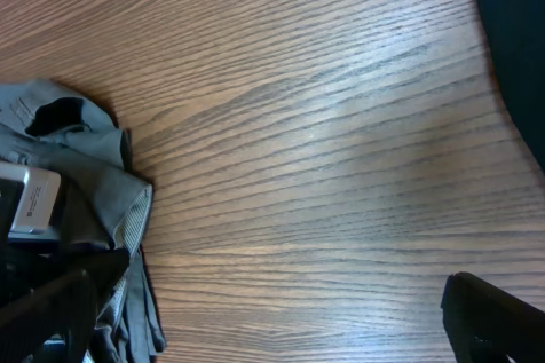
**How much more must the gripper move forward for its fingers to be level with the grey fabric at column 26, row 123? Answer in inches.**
around 8.7 in

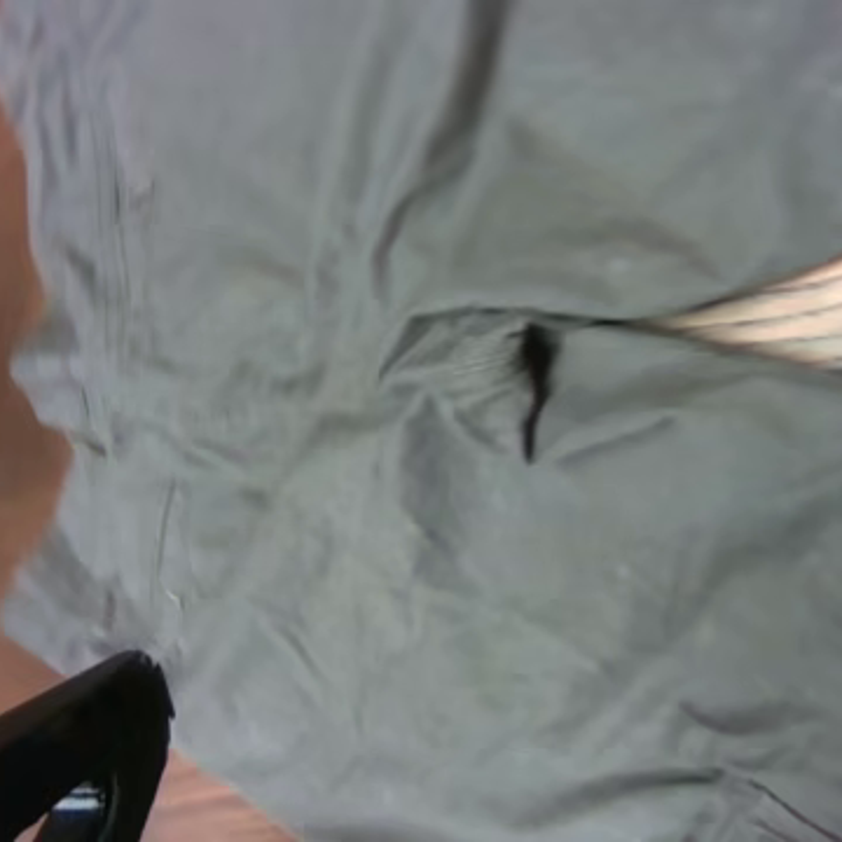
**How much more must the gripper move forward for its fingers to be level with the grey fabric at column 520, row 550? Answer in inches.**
around 8.0 in

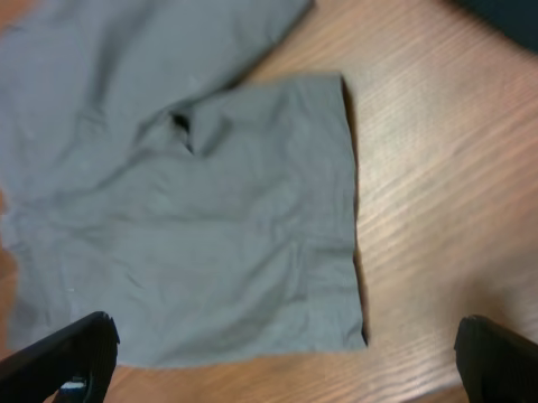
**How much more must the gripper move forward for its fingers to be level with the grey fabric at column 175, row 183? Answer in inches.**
around 12.7 in

